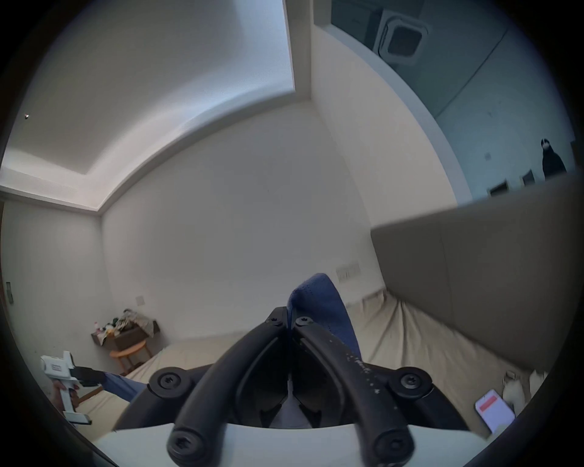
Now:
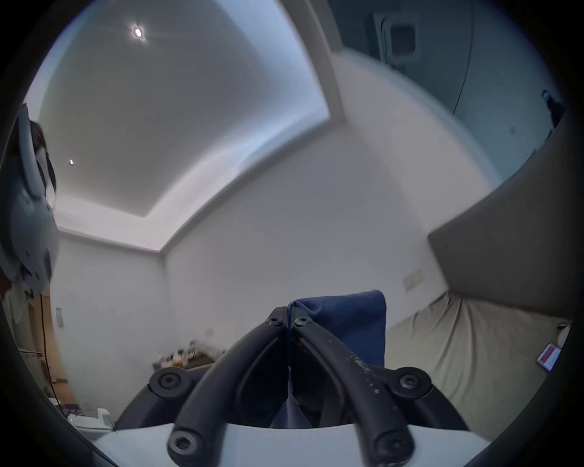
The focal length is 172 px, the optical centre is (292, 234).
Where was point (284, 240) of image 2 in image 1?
[216, 210]
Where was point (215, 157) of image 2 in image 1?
[163, 111]
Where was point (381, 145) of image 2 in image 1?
[341, 125]
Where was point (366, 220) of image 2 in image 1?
[306, 202]
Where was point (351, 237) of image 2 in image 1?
[286, 217]
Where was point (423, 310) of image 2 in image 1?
[354, 303]
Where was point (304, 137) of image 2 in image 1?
[260, 102]
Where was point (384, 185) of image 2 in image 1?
[335, 168]
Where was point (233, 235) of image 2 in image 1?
[167, 199]
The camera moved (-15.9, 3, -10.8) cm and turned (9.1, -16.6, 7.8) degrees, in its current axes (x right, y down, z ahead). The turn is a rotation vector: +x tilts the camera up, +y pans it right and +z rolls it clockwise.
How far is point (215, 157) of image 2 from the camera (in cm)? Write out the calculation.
Match in image 1: (163, 111)
Lens distortion: too large to triangulate
Estimated depth ≈ 177.5 cm
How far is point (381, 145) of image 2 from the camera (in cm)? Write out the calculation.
Match in image 1: (341, 125)
Lens distortion: too large to triangulate
Estimated depth ≈ 118.2 cm
